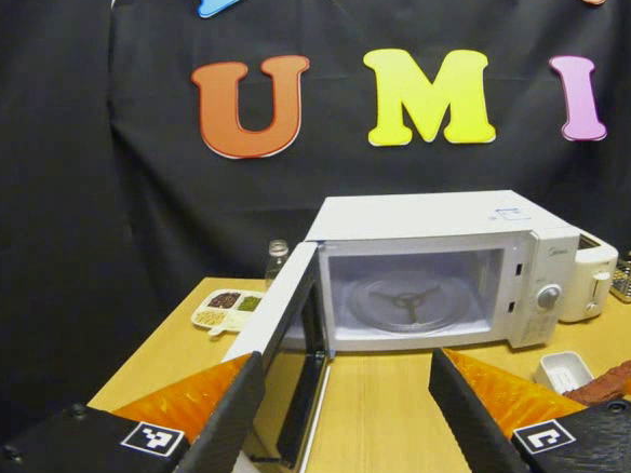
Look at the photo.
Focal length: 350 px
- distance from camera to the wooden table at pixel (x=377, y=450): 35 centimeters
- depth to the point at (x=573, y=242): 38 centimeters
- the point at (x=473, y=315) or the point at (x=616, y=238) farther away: the point at (x=616, y=238)
